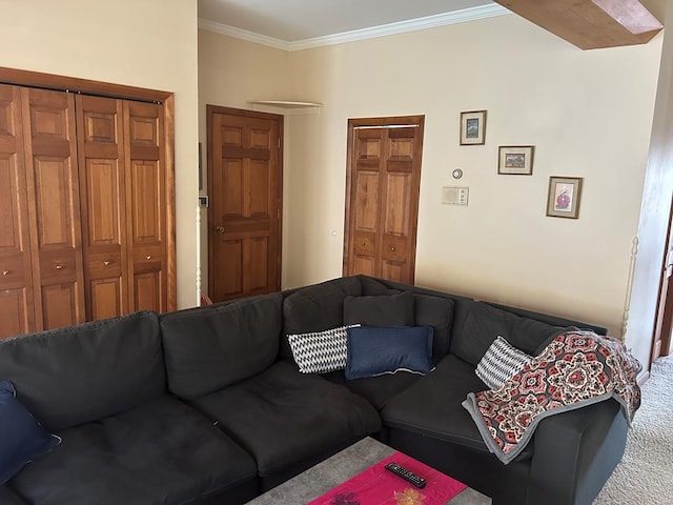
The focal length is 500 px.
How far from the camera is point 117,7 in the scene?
3371 mm

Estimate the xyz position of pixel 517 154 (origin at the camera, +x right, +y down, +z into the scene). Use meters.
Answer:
(1.36, -0.74, 3.74)

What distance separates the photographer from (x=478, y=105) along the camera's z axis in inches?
155

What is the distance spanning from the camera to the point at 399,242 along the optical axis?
15.1 ft

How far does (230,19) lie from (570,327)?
3.69 meters

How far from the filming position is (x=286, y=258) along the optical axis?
560 cm

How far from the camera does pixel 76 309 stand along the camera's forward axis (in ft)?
11.5

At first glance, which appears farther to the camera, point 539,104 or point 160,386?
point 539,104

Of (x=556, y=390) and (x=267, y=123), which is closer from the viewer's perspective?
(x=556, y=390)

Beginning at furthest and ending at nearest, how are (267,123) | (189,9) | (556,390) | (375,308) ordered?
(267,123)
(189,9)
(375,308)
(556,390)

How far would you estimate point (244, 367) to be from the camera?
2.67 metres

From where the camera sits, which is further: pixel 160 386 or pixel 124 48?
pixel 124 48

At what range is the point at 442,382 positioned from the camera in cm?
274

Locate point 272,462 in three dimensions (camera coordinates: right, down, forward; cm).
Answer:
(-26, 86, 204)

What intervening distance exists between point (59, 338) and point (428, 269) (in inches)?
119

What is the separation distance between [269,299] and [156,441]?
1092mm

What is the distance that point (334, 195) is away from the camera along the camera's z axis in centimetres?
508

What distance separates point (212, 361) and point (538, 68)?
3.01 metres

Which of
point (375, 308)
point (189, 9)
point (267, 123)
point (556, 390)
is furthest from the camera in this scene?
point (267, 123)

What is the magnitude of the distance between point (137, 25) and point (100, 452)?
9.36 feet

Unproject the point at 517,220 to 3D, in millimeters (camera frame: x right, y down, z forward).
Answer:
(1380, -244, 3801)

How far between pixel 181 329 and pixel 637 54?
3.23m

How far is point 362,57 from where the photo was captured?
4.69 metres
